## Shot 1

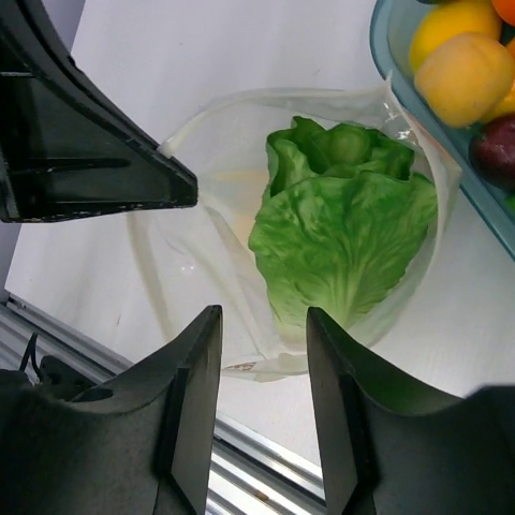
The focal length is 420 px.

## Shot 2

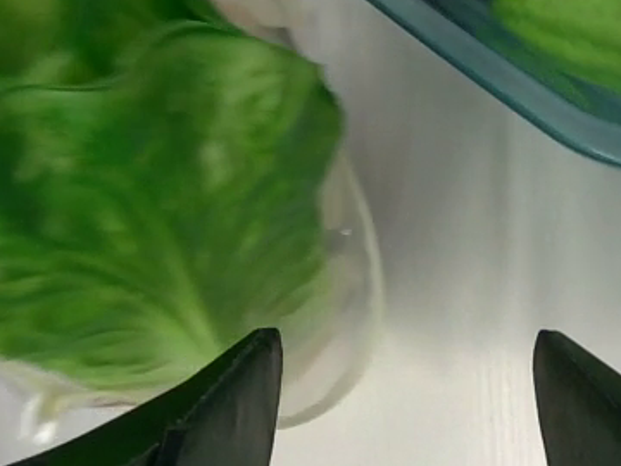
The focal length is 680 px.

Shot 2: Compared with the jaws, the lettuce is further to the left in the image.
